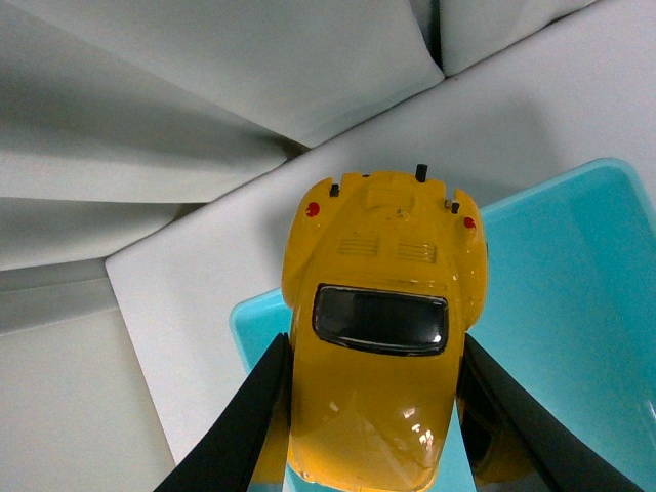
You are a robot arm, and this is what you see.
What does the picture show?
A gripper holds a yellow toy car over a turquoise bin on a white surface, with grey fabric behind.

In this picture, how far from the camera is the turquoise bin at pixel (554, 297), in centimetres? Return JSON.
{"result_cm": 29.2}

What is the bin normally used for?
Holding or storing things

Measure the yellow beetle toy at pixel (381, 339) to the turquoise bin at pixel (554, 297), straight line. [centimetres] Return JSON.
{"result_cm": 26.0}

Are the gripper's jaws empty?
No, they are gripping something.

